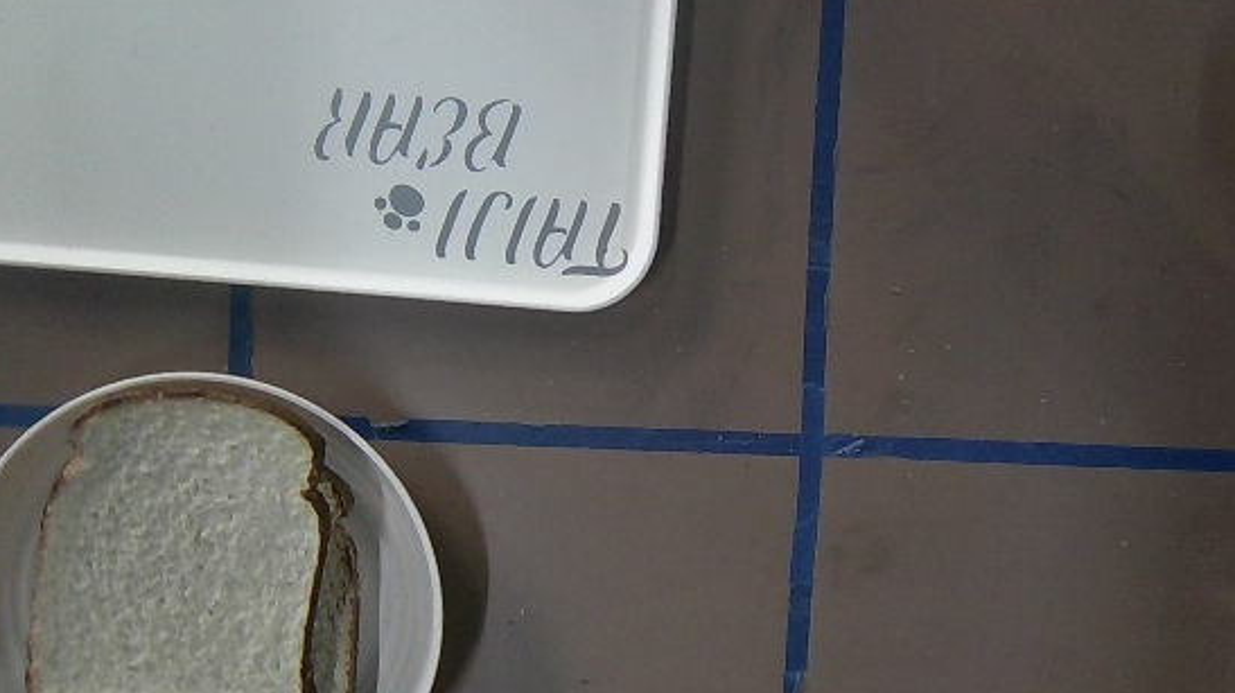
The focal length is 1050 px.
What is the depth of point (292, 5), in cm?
43.0
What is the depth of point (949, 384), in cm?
45.5
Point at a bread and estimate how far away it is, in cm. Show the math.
Position in the image: (188, 513)
Edges: (42, 539), (319, 574)
Apparent size = sqrt((319 - 42)**2 + (574 - 539)**2) = 279 px
Physical size ~ 10.3 cm
Distance from the camera = focal length * physical size / apparent size = 1050 * 10.3 / 279 = 38.8 cm
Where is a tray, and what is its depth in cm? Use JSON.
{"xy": [319, 77], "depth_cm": 43.3}
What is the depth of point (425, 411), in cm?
44.8
